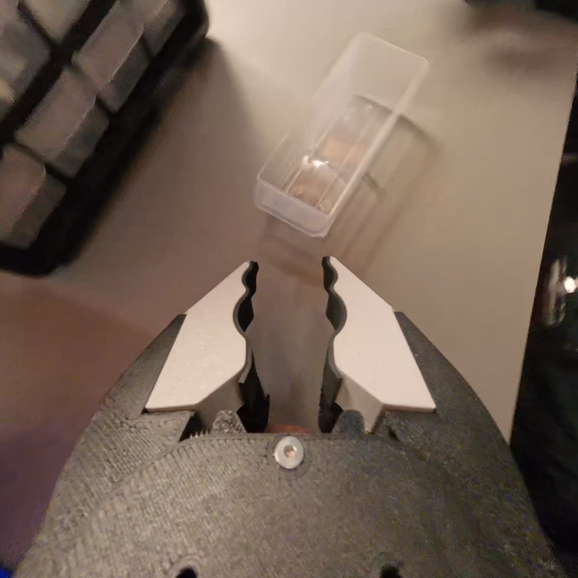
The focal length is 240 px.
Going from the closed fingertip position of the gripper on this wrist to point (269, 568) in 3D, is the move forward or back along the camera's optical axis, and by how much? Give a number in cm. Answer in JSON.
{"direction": "back", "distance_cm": 11.5}

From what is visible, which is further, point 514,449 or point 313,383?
point 514,449

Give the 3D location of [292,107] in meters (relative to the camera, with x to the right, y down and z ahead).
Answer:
(0.003, -0.159, 0.213)

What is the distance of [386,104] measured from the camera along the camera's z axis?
0.211 m

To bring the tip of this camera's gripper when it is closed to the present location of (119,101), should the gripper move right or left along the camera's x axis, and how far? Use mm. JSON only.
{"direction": "left", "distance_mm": 130}

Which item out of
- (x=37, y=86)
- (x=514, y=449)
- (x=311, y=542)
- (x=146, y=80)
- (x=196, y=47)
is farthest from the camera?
(x=514, y=449)

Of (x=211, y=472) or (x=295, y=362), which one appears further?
(x=295, y=362)

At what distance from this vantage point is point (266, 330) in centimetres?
17.7

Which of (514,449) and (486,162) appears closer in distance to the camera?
(486,162)

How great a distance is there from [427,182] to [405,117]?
0.064 metres

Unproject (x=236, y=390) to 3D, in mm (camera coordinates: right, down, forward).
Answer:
(-15, 29, 70)

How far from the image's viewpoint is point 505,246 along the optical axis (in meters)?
0.184

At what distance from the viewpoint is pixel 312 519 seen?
0.137 feet

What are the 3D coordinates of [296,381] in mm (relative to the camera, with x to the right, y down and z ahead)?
(5, 65, 170)

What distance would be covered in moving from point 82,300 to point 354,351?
208 millimetres

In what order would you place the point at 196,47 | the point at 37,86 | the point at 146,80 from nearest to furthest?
the point at 37,86
the point at 146,80
the point at 196,47

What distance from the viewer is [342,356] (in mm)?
76

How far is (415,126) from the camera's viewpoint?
207 millimetres

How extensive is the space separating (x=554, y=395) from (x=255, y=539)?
333mm

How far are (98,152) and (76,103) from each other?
0.117ft

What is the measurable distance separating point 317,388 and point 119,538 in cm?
14.0

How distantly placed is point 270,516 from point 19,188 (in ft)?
0.702

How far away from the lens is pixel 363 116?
210 millimetres

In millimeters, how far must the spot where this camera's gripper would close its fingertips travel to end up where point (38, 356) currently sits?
196

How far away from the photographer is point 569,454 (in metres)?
0.222

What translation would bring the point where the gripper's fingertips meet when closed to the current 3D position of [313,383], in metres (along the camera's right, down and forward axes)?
(0.017, 0.082, 0.017)

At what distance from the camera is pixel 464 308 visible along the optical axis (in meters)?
0.176
